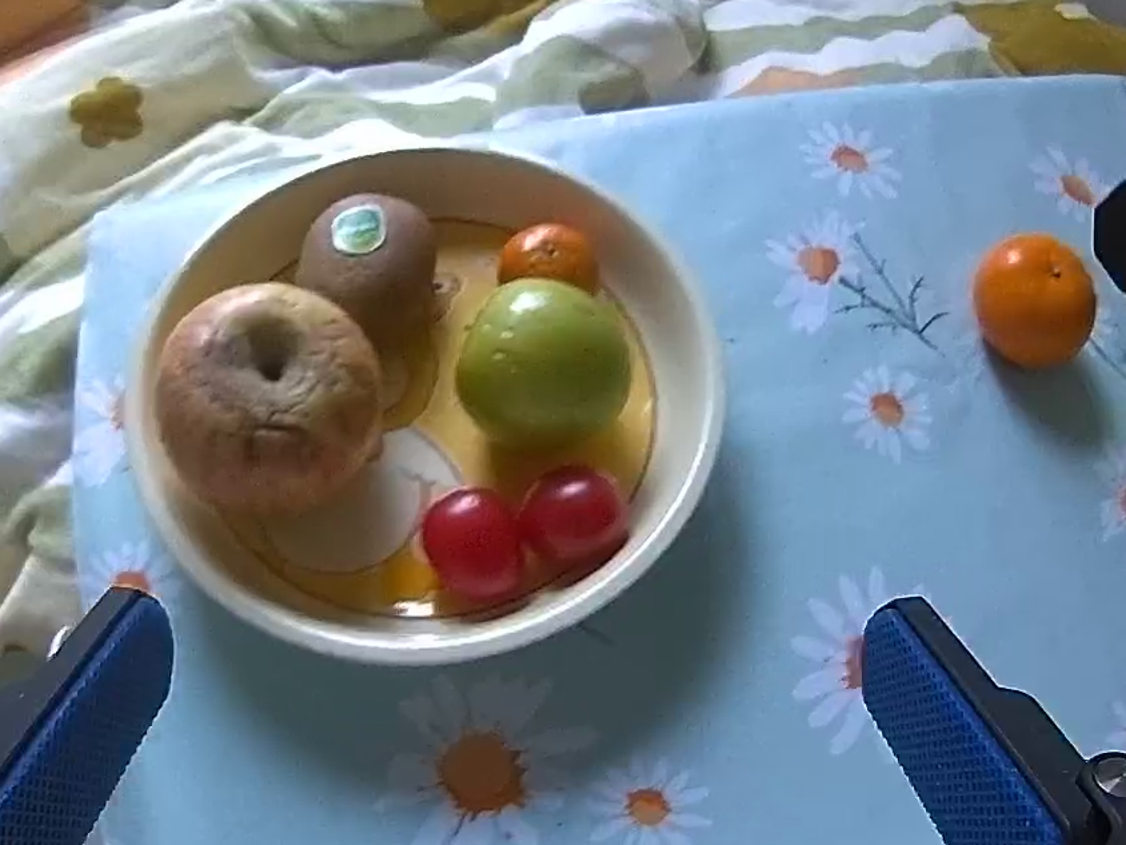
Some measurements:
comparing the green apple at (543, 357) and the bowl at (492, 194), the one that's actually smaller is the green apple.
Since the bowl at (492, 194) won't move, the large orange at (1033, 290) must go to the left in the image to meet it.
If the robot picked up the large orange at (1033, 290), it would carry it to the green apple by moving it to the left in the frame.
Considering only the image's vertical axis, the way the bowl at (492, 194) lies from the green apple is up.
